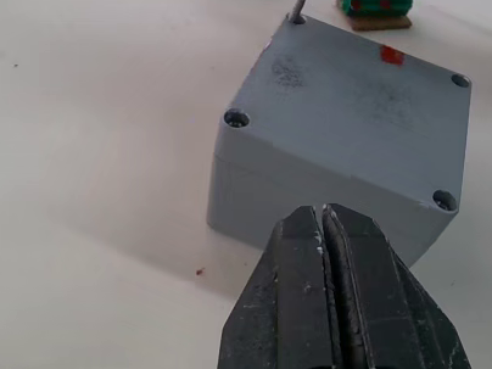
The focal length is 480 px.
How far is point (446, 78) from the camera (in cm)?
16.0
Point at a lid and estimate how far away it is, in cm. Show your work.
Pixel: (363, 105)
Opposite edges: (251, 71), (464, 150)
Apparent size = sqrt((464 - 251)**2 + (150 - 71)**2) = 227 px
Physical size ~ 6.9 cm
Distance from the camera = focal length * physical size / apparent size = 480 * 6.9 / 227 = 14.6 cm
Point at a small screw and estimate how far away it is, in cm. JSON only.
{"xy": [296, 14], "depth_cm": 15.6}
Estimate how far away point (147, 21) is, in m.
0.230
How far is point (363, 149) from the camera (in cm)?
13.6
